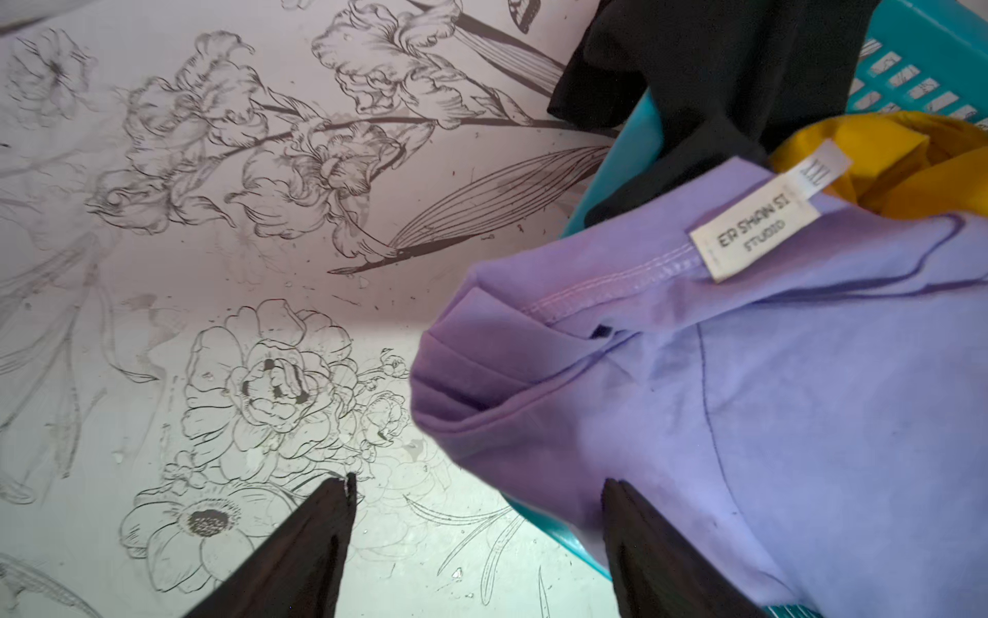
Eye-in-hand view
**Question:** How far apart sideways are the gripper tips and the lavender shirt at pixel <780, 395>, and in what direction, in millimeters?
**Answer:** 94 millimeters right

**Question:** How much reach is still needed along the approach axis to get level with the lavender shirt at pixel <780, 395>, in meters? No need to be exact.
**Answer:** 0.02 meters

